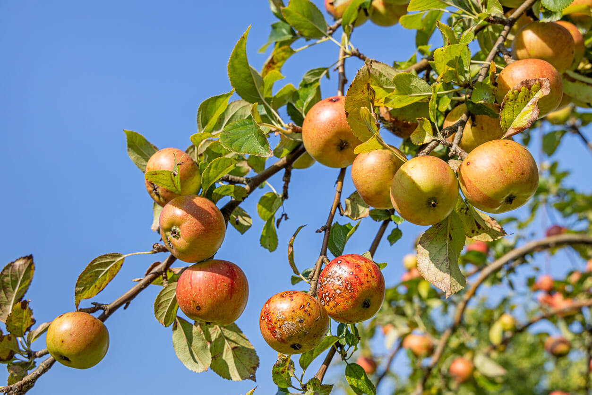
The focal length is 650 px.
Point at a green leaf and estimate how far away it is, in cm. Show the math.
Pixel: (442, 254)
Edges: (444, 219), (446, 296)
Size in pixels = sqrt((446 - 444)^2 + (296 - 219)^2) = 77 px
Physical size ≈ 7.0 cm
Distance from the camera = focal length * physical size / size in pixels = 650 * 7.0 / 77 = 59.1 cm
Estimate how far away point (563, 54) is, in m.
0.691
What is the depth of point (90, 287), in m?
0.680
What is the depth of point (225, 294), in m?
0.622
